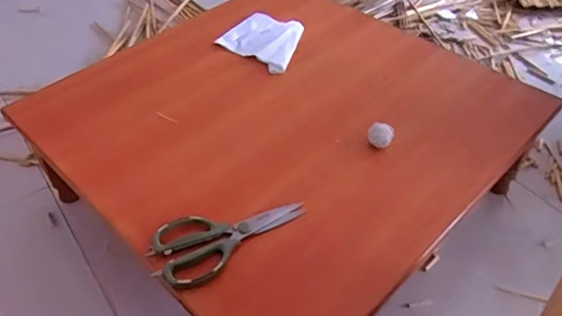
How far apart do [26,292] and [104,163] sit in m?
0.364

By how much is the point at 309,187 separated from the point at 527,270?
47.1cm

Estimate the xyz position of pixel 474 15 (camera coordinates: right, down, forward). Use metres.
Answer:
(0.565, -0.416, 1.457)

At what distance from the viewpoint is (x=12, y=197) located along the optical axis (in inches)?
41.20

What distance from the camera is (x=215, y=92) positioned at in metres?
0.884

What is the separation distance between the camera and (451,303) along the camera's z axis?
2.828 ft

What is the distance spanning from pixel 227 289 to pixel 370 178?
26.4 cm

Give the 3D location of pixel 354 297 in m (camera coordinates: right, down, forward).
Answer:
(0.088, 0.166, 0.594)

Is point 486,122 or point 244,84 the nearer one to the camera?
point 486,122

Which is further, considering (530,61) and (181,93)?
(530,61)

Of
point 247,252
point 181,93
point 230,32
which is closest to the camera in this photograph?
point 247,252

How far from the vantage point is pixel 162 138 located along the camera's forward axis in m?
0.798

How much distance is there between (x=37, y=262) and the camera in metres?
0.954

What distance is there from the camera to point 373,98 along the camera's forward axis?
2.780ft

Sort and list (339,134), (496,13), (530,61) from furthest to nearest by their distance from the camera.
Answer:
(496,13)
(530,61)
(339,134)

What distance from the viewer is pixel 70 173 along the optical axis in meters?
0.726

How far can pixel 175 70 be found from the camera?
90.0 cm

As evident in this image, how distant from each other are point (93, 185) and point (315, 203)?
1.032ft

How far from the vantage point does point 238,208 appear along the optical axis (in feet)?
2.271

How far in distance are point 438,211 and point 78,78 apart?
67.1 cm

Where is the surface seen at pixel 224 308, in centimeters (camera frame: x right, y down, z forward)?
(-6.8, 17.9, 59.3)

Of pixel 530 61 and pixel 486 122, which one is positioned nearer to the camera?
pixel 486 122

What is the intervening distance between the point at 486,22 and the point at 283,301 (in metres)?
1.170
